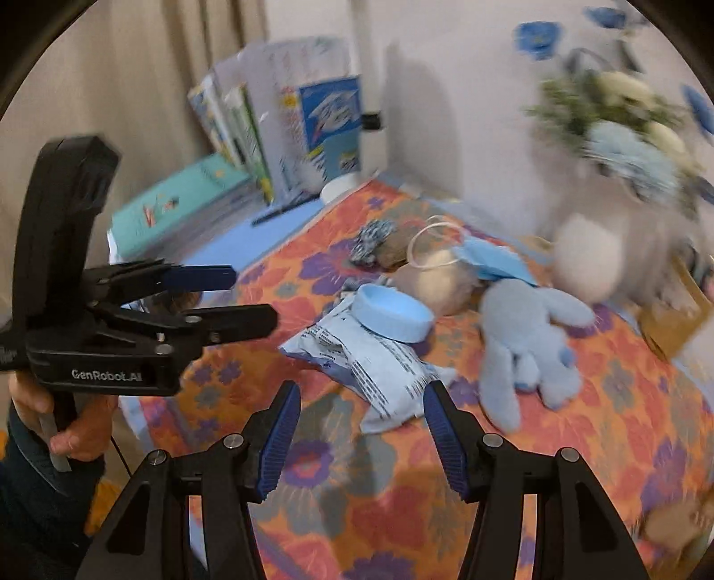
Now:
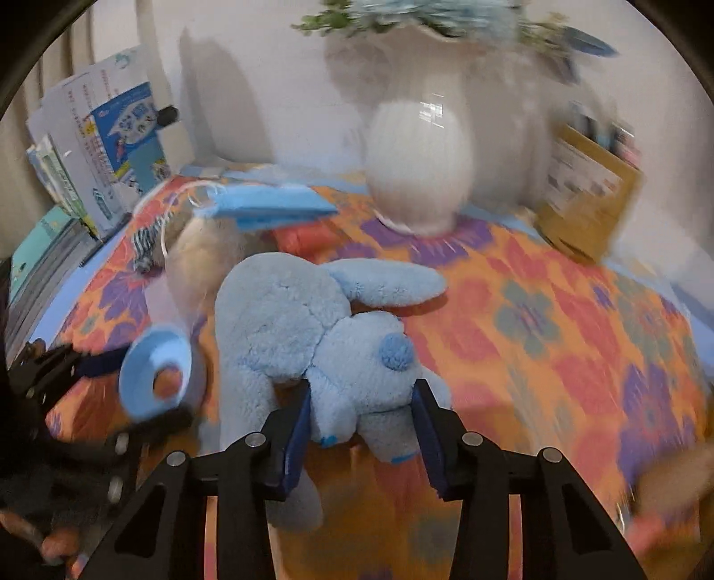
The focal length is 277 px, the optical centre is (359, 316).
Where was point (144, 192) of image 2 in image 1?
[329, 178]
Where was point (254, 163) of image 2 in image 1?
[446, 194]
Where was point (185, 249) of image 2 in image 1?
[435, 271]
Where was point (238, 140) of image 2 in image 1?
[431, 166]
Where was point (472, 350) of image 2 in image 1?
[588, 397]
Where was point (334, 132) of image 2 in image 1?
[519, 196]
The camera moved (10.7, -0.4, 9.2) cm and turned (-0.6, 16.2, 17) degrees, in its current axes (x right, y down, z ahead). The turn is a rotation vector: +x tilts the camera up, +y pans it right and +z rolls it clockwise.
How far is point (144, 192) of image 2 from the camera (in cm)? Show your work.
Match in image 1: (329, 178)
Lens distortion: too large to triangulate
Depth by eye ≈ 32.1 cm
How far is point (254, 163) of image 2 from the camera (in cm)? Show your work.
Match in image 1: (446, 194)
Lens distortion: too large to triangulate
Depth by eye ≈ 33.6 cm
